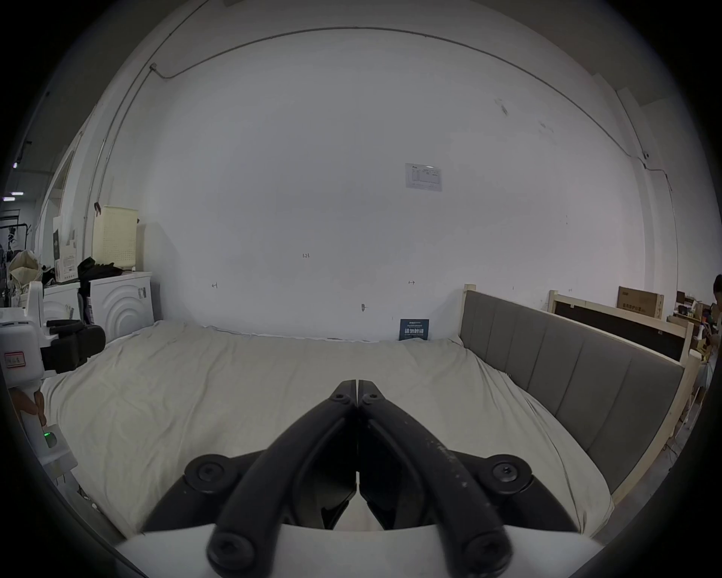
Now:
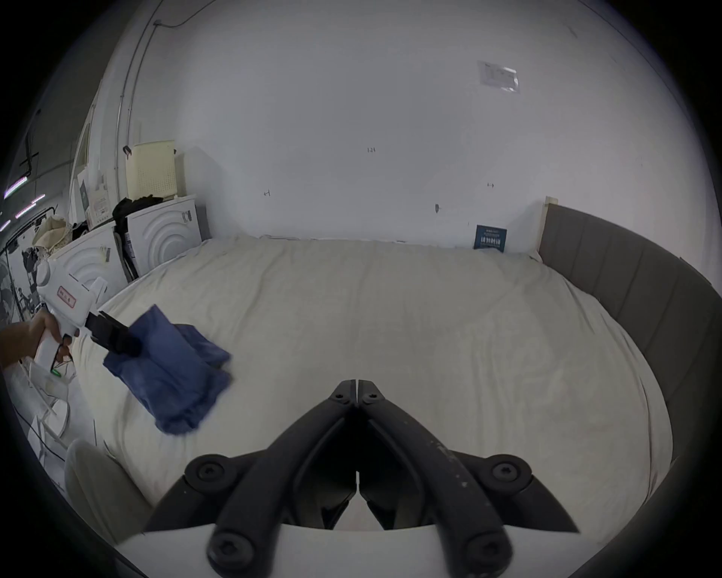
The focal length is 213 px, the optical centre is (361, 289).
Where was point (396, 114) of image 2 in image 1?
[329, 222]
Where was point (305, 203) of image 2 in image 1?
[247, 299]
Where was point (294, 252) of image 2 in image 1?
[235, 349]
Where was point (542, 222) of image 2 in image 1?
[462, 309]
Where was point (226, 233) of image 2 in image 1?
[176, 316]
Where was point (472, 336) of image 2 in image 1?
hidden
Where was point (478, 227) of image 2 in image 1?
[402, 320]
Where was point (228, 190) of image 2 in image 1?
[181, 274]
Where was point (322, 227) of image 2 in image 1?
[262, 322]
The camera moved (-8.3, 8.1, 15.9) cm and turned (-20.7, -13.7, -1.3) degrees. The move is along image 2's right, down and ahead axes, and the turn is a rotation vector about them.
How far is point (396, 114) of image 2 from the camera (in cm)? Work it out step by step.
Match in image 1: (329, 222)
Lens distortion: too large to triangulate
Estimated depth ~ 80.6 cm
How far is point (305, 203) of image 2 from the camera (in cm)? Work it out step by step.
Match in image 1: (247, 299)
Lens distortion: too large to triangulate
Estimated depth ~ 112.7 cm
